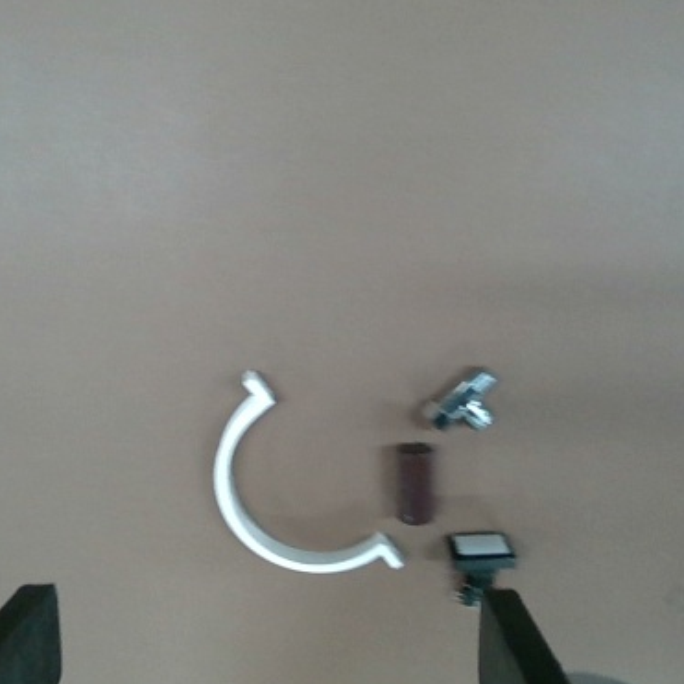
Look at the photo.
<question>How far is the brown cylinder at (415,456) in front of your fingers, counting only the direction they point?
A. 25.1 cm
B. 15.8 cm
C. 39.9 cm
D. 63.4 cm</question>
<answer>C</answer>
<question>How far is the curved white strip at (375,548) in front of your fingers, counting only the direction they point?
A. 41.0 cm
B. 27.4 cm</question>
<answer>A</answer>
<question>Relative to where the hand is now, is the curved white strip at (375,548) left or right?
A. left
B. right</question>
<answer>B</answer>
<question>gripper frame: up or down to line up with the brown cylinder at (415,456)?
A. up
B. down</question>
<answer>B</answer>
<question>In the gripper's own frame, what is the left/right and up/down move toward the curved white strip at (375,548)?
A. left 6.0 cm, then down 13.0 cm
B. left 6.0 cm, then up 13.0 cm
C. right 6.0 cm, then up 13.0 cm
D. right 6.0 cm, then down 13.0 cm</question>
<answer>D</answer>
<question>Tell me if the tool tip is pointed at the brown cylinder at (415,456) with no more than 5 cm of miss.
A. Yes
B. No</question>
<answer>B</answer>
